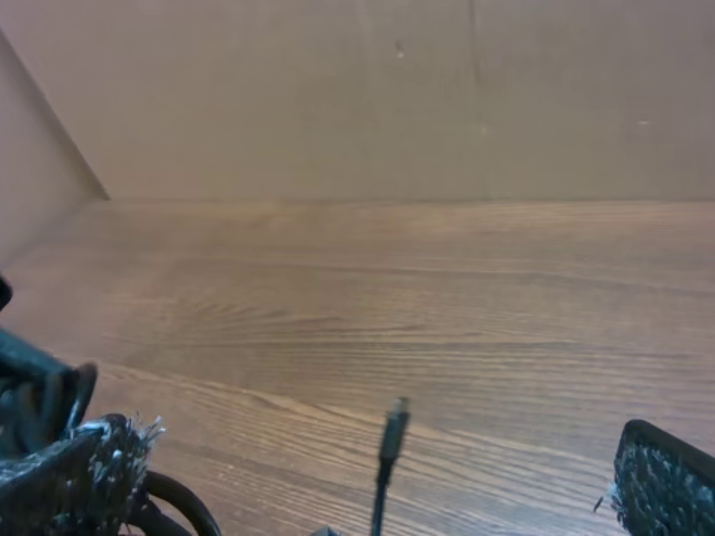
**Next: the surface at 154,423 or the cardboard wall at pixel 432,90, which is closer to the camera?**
the surface at 154,423

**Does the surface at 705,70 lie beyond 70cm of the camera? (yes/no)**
no

